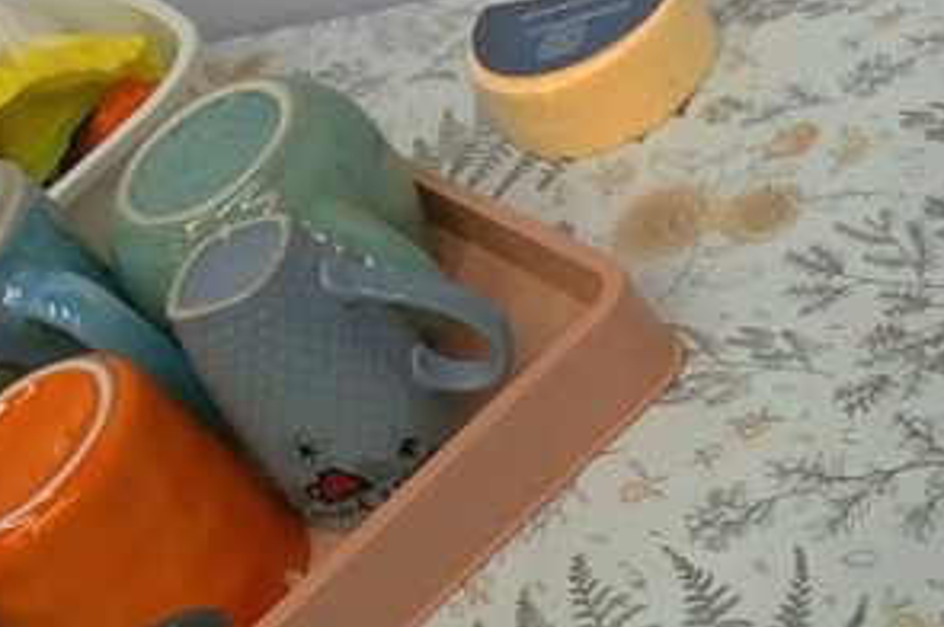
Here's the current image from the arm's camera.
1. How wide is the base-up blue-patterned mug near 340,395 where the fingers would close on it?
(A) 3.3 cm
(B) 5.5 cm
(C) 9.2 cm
C
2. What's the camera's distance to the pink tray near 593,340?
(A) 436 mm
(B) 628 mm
A
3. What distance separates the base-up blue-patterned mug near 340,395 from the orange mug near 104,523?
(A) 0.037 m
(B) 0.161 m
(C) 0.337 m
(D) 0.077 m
D
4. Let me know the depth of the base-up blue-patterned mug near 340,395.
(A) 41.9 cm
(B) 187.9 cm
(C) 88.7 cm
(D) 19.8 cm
A
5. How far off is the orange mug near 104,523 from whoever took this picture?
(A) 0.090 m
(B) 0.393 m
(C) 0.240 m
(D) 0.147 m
B
